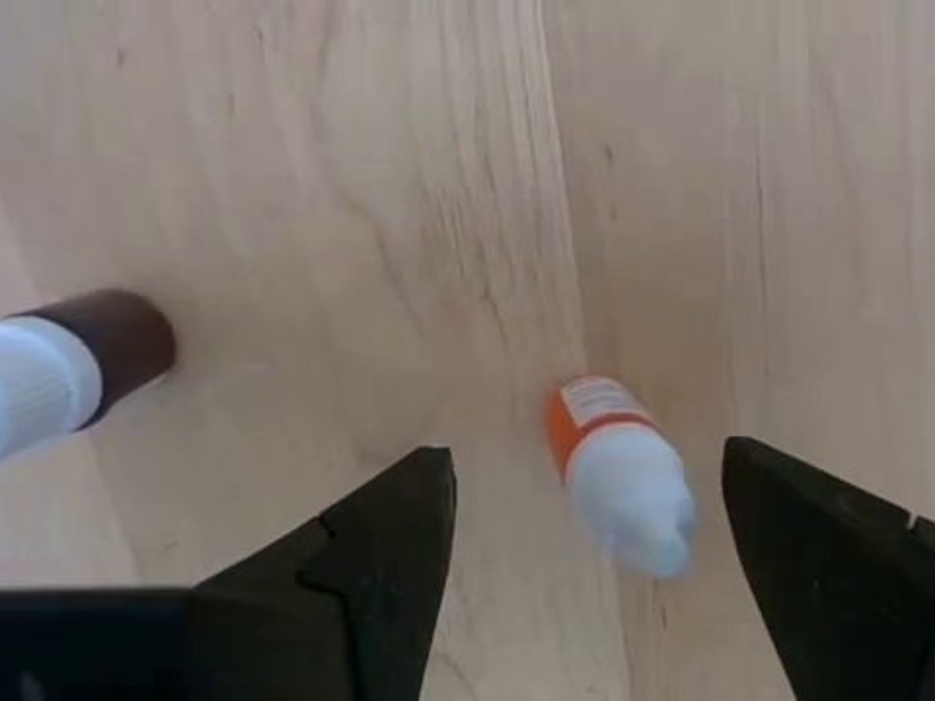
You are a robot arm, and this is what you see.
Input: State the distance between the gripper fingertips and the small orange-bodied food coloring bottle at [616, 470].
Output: 25 mm in a straight line.
